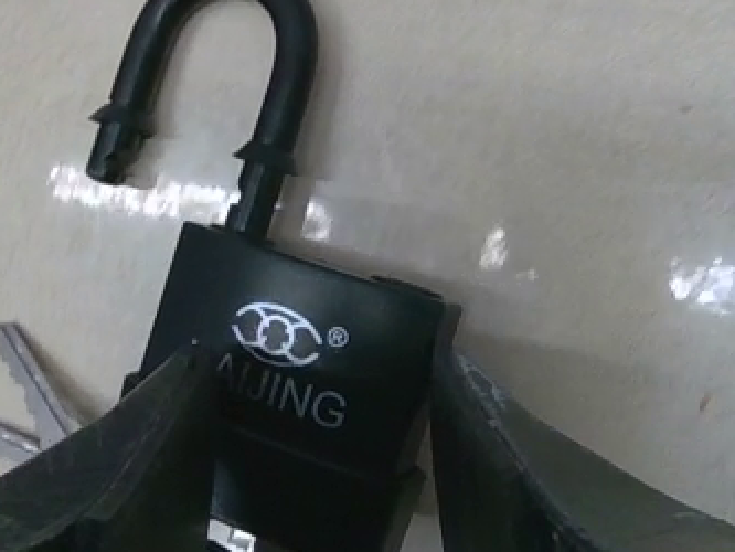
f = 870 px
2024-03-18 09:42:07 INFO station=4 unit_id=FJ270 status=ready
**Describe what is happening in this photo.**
A padlock with its shackle open is positioned between two dark gripper fingers over a pale, shiny surface. Metal keys are partly visible at the left edge, and bright reflections run across the surface.

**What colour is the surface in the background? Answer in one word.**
Beige

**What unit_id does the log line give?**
The unit_id in the log line is FJ270.

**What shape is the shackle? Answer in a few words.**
A U shape

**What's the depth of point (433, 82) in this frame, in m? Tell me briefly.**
0.167 metres, roughly.

